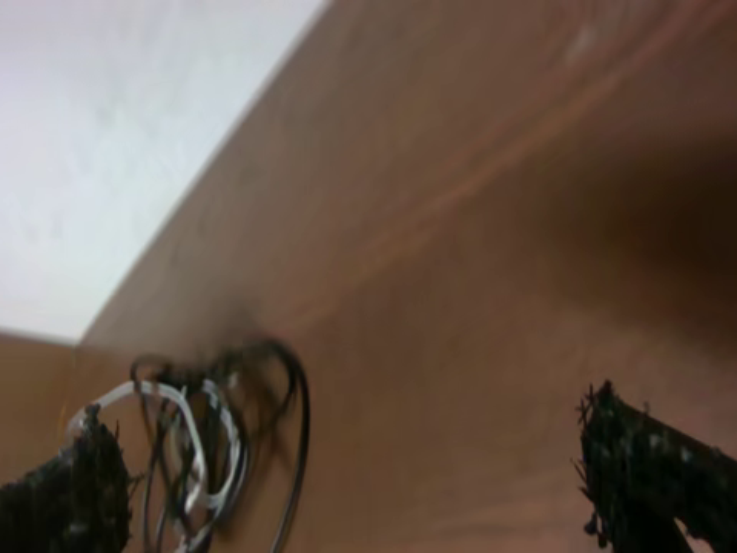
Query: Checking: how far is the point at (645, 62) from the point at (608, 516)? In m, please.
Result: 0.223 m
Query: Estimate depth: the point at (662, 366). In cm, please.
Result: 20.0 cm
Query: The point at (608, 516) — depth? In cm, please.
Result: 7.9 cm
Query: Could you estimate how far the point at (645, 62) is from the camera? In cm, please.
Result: 23.3 cm
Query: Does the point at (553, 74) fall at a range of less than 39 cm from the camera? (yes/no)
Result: Yes
